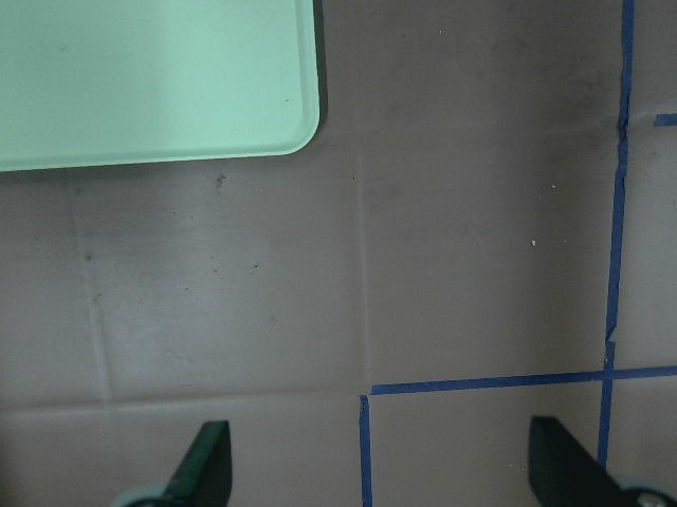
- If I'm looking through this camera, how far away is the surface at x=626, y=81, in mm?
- roughly 421 millimetres
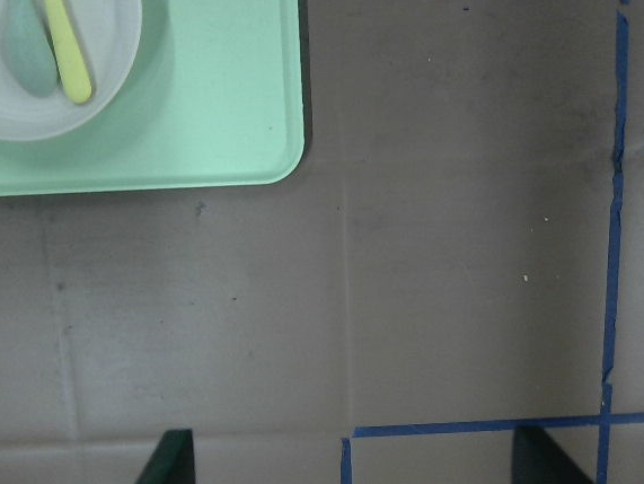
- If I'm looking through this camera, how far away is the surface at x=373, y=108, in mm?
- roughly 432 millimetres
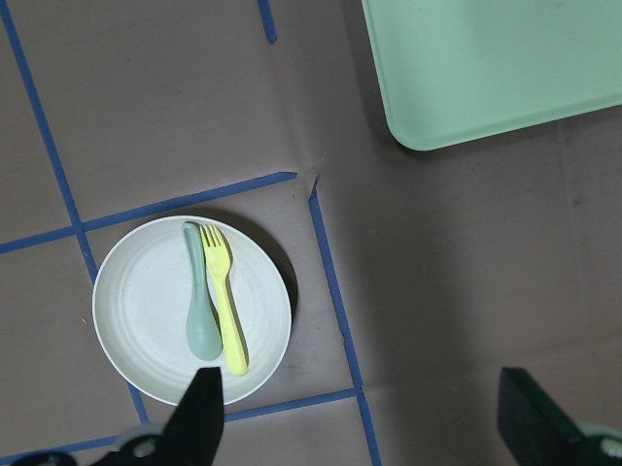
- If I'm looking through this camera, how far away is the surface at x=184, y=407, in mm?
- roughly 122 millimetres
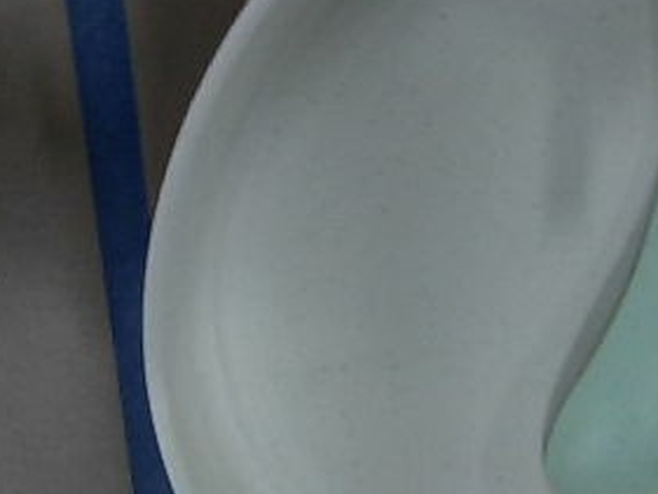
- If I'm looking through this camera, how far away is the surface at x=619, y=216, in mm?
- roughly 218 millimetres
